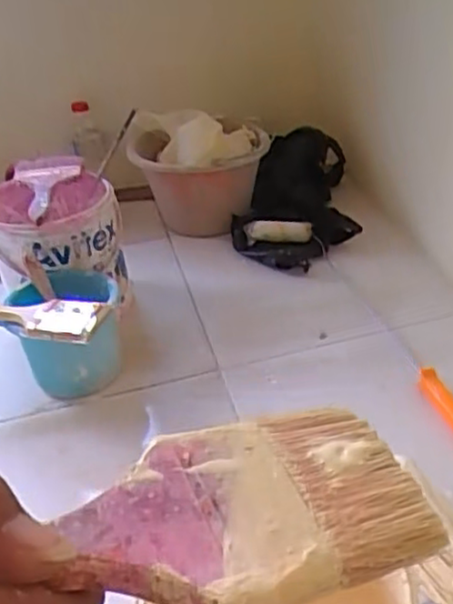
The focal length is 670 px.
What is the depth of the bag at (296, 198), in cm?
118.6
